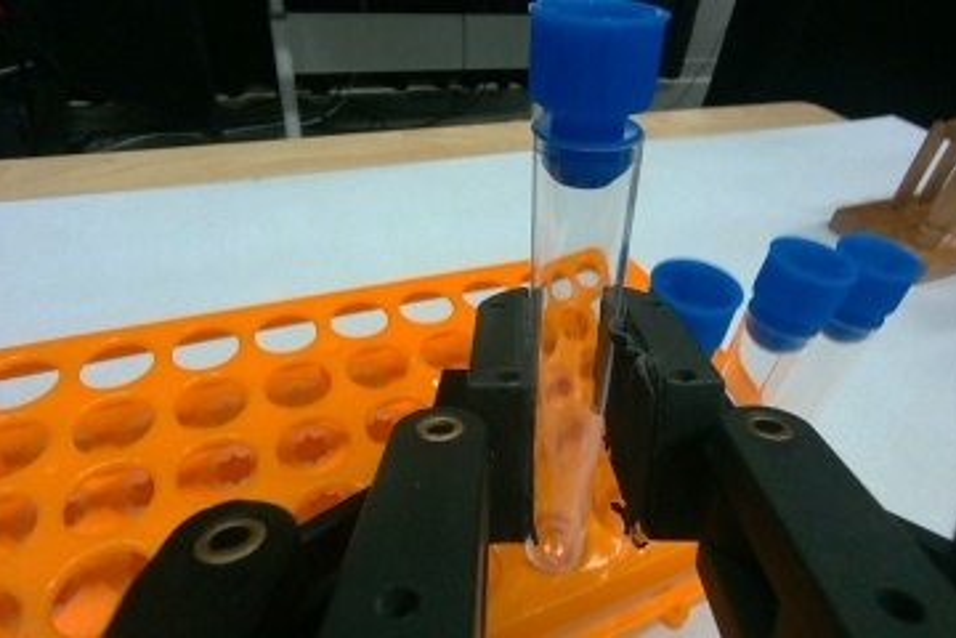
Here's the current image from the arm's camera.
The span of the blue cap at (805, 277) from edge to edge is 1.5 cm.
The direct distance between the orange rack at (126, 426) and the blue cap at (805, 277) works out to 16.6 cm.
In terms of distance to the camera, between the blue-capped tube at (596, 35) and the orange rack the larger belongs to the orange rack.
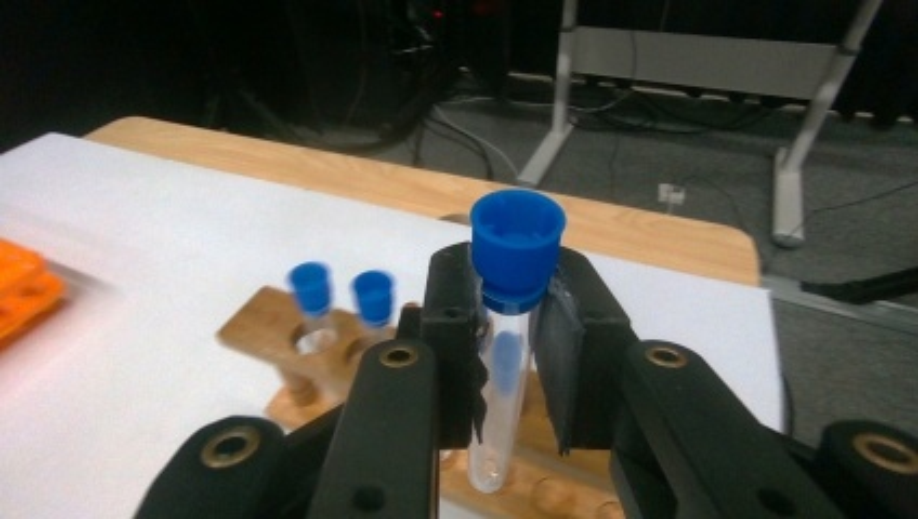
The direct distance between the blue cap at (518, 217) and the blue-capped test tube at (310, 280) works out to 12.6 cm.
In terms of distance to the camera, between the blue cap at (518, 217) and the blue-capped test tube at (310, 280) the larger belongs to the blue-capped test tube.
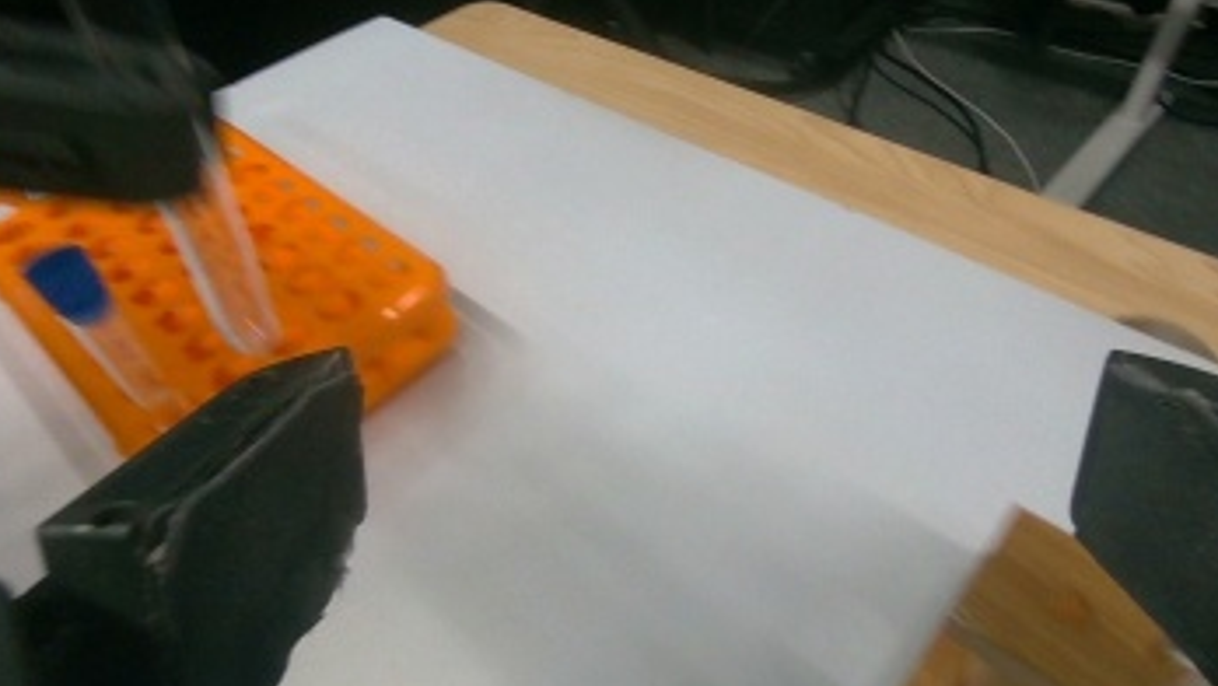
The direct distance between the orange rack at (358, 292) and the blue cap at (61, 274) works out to 10.1 cm.
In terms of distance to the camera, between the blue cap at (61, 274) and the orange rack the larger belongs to the orange rack.
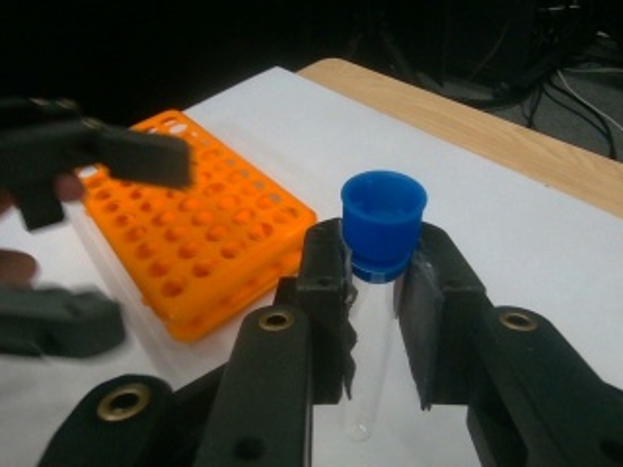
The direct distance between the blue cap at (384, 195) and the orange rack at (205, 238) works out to 23.7 cm.
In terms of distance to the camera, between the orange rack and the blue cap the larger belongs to the orange rack.
